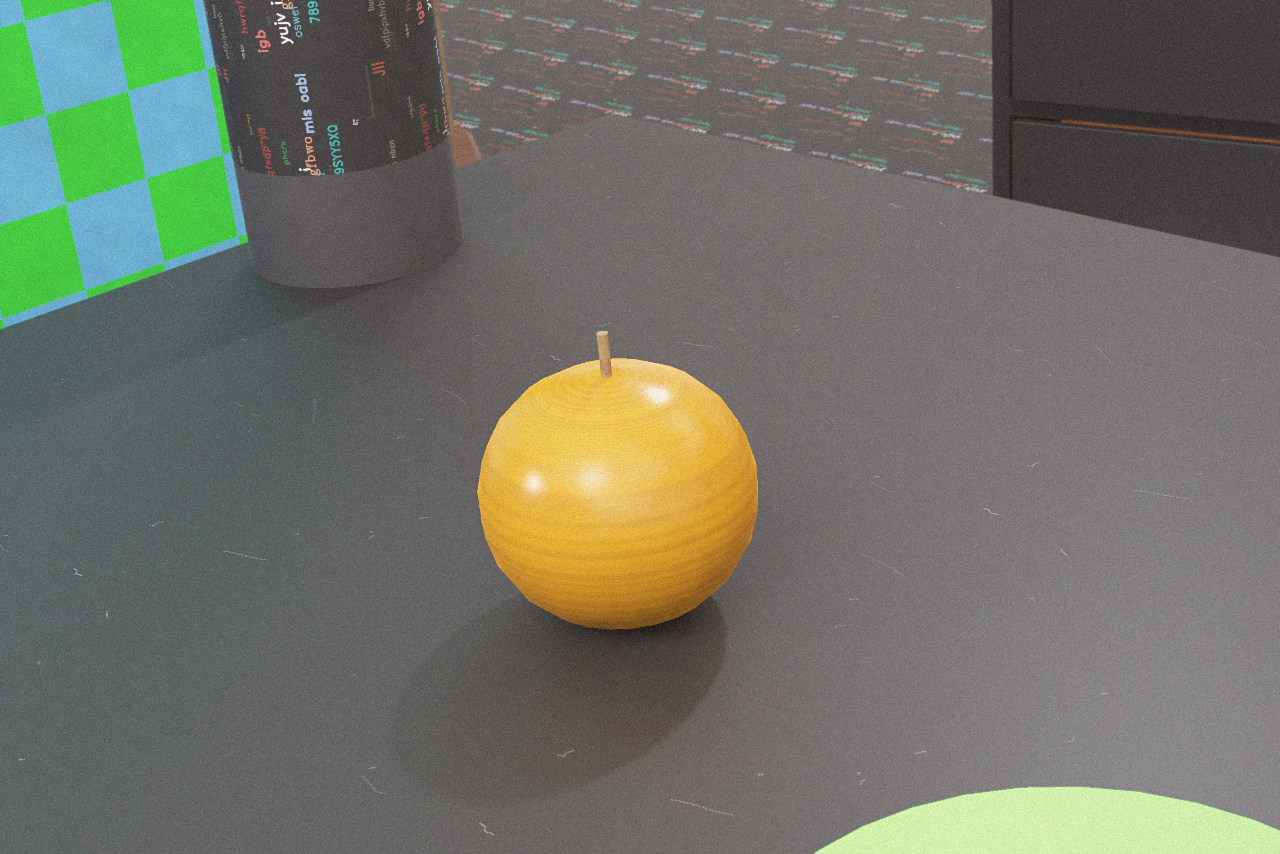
how far is it point x=600, y=382 to point x=239, y=222
[centimeters] No need to be exact.
68 cm
how far is it point x=225, y=174 to point x=529, y=758
[centimeters] No need to be exact.
71 cm
how far is it point x=672, y=573 to point x=481, y=249
[centimeters] No need to be exact.
29 cm
How far from the camera would you say point x=481, y=249 is in centimeters? No need to be exact.
67 cm
Tell me the distance from the viewpoint to point x=223, y=176. [centimeters] No need to be exact.
104 cm
